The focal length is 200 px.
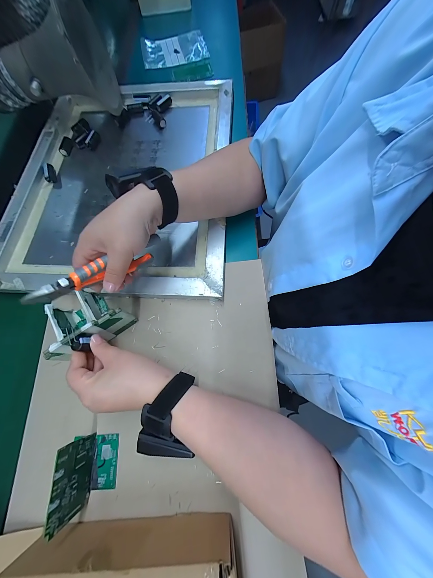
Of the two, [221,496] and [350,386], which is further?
[221,496]

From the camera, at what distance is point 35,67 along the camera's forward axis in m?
0.353

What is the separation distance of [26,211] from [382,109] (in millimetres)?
541

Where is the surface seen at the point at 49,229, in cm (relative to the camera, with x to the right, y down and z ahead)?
(-32.0, -11.3, 38.9)

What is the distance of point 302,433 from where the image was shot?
232 millimetres

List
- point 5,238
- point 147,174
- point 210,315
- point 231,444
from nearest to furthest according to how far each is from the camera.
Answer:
point 231,444 → point 147,174 → point 210,315 → point 5,238

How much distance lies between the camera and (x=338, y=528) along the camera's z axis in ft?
0.590

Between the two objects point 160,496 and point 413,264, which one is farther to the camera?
point 160,496

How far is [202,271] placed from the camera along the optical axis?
0.340 meters

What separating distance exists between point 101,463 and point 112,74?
73.9 cm

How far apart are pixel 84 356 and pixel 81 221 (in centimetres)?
26.9

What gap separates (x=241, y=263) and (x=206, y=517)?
0.328 meters

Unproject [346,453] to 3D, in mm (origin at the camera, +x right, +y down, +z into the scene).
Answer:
(127, 161, 199)

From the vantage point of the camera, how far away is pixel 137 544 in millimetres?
205

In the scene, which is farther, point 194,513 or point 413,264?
point 194,513

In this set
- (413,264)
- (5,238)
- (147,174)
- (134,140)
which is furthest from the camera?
(134,140)

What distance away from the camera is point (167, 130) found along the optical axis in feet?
1.502

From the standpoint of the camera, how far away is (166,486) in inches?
9.91

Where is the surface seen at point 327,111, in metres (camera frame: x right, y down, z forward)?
(0.105, -0.166, 0.191)

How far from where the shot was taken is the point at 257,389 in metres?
0.278

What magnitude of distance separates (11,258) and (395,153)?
0.532 meters

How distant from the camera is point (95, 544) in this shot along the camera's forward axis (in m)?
0.209

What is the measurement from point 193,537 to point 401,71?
43.7 centimetres
